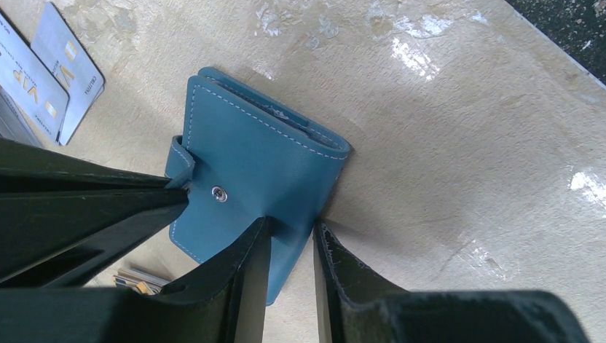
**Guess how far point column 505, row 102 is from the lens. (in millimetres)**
99mm

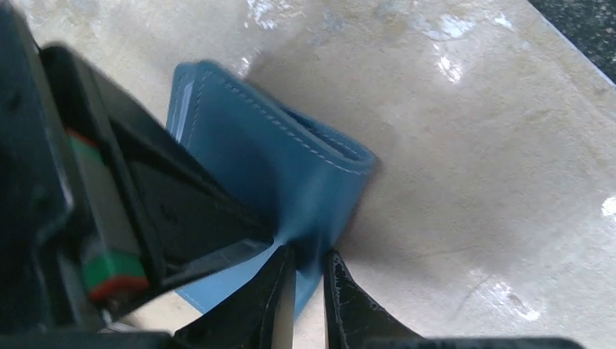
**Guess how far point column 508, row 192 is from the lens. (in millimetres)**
116mm

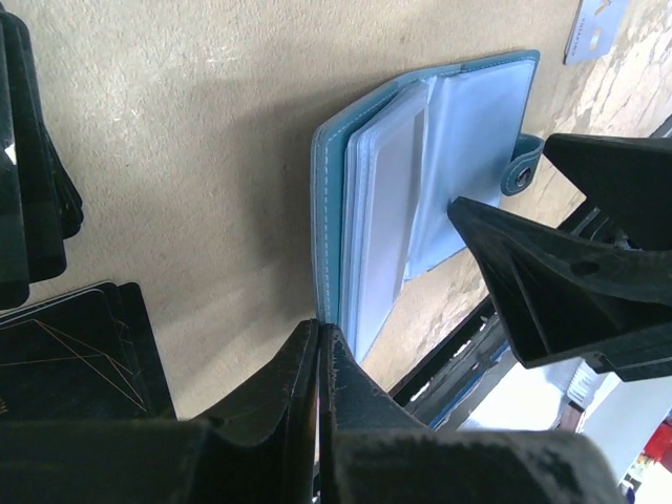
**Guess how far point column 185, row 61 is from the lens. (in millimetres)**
113mm

